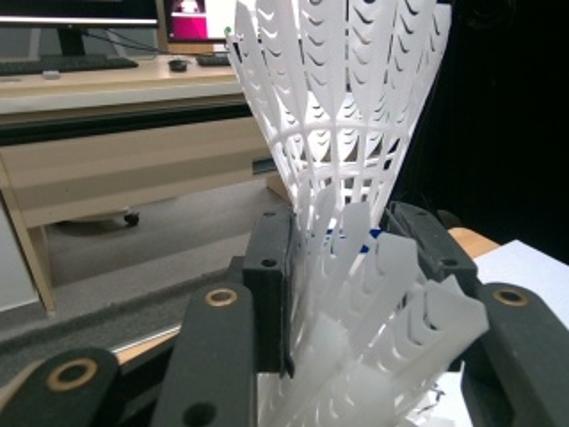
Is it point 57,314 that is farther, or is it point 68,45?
point 68,45

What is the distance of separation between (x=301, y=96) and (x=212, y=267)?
1511 millimetres

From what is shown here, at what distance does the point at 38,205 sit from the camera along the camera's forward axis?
1.214 meters

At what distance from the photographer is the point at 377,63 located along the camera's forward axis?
0.084 m

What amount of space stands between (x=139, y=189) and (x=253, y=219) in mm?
659

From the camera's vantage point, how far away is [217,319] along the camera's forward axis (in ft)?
0.213

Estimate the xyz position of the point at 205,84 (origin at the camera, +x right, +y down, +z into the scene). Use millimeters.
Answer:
(-250, -409, 1235)

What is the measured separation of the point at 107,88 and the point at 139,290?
27.95 inches

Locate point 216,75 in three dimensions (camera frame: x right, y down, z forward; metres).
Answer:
(-0.229, -0.464, 1.307)

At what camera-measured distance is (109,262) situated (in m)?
1.574

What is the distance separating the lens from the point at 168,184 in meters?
1.392

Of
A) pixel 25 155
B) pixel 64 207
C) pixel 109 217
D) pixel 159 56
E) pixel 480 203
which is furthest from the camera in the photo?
pixel 109 217

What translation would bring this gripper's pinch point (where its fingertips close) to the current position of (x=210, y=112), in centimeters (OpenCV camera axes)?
(-20.5, -26.8, 89.6)

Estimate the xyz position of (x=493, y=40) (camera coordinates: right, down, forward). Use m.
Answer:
(0.705, -0.585, 1.262)

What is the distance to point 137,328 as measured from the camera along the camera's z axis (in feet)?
4.153

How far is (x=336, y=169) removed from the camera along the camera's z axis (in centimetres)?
9.1

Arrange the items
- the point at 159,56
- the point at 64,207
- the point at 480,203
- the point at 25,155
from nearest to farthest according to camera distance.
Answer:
the point at 25,155, the point at 64,207, the point at 480,203, the point at 159,56

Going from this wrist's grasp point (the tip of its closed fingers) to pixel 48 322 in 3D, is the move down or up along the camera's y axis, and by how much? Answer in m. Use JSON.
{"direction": "down", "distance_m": 0.348}

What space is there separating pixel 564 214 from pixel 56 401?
4.596ft

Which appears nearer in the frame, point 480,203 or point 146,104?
point 146,104

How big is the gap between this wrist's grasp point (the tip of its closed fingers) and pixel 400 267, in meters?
0.048

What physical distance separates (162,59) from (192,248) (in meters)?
0.769

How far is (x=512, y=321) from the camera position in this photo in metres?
0.062

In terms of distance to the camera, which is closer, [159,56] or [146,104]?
[146,104]

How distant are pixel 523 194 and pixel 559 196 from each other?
4.71 inches

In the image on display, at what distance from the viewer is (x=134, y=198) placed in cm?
135.4

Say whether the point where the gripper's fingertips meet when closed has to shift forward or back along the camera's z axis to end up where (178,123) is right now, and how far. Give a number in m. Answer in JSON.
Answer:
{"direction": "forward", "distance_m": 0.861}
